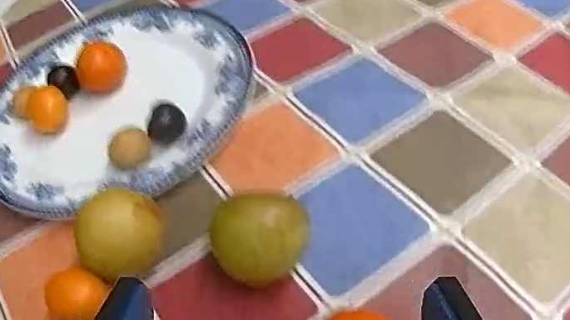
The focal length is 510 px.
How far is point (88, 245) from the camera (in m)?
0.24
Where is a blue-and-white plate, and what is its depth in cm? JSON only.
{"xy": [185, 59], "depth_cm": 38.5}
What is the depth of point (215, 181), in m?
0.30
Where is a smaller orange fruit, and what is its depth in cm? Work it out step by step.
Pixel: (102, 66)
Opposite edges: (101, 40), (101, 93)
Size in the image = 93 - 40 = 53 px
Actual size ~ 3.9 cm
Depth = focal length * actual size / size in the image = 510 * 3.9 / 53 = 37.5 cm
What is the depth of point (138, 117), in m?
0.35
